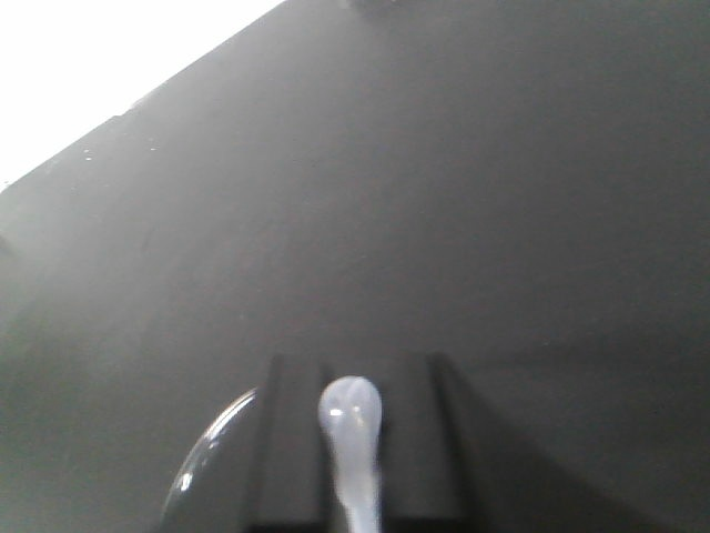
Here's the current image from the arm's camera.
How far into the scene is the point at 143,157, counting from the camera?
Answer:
About 26.3in.
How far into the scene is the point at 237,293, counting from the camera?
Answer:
About 14.9in.
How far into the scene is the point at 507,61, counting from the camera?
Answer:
About 13.3in.
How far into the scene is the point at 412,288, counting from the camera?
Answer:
About 11.1in.
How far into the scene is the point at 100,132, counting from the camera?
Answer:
About 32.6in.
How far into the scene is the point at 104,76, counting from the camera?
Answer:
About 31.3in.
